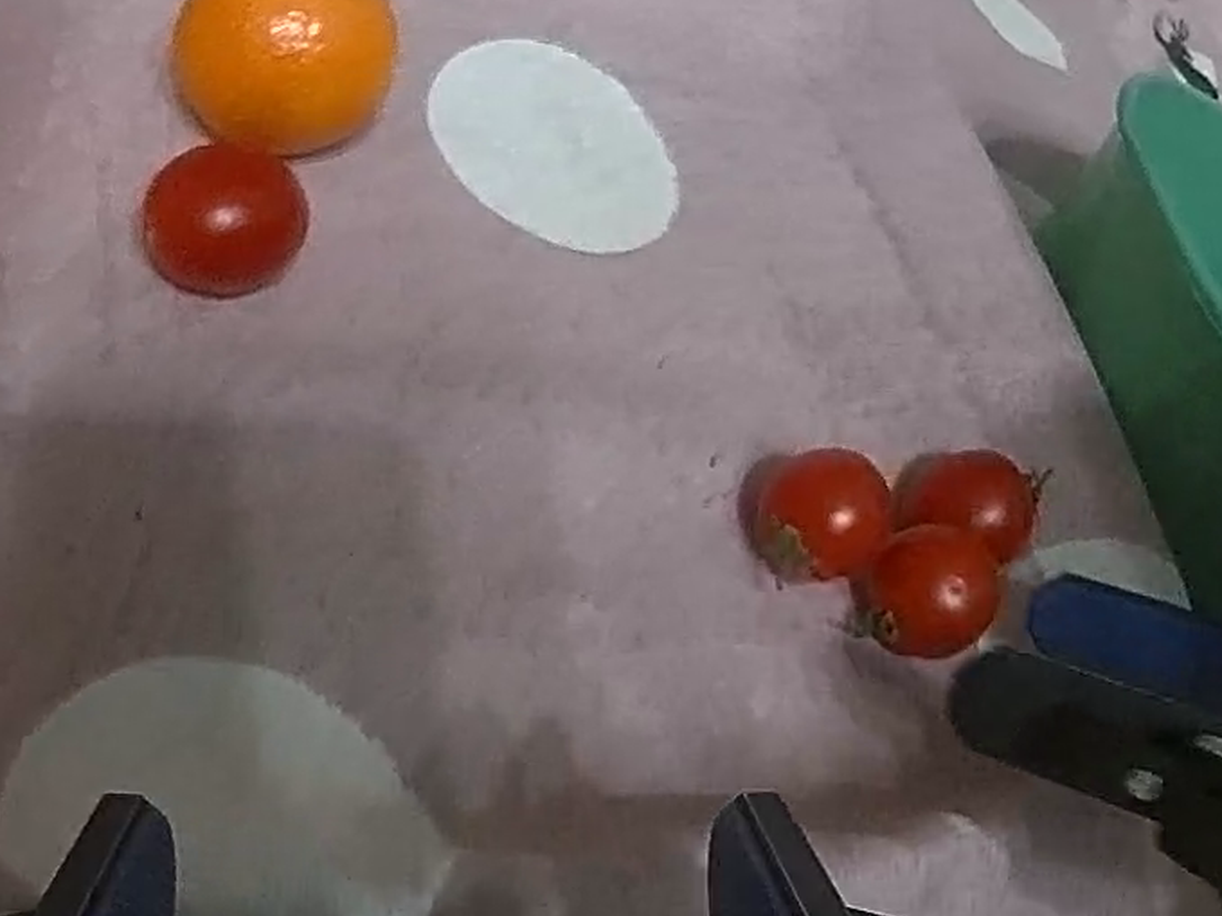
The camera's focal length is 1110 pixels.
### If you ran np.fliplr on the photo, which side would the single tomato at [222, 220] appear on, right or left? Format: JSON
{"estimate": "right"}

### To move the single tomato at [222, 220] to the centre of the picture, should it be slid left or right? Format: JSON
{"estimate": "right"}

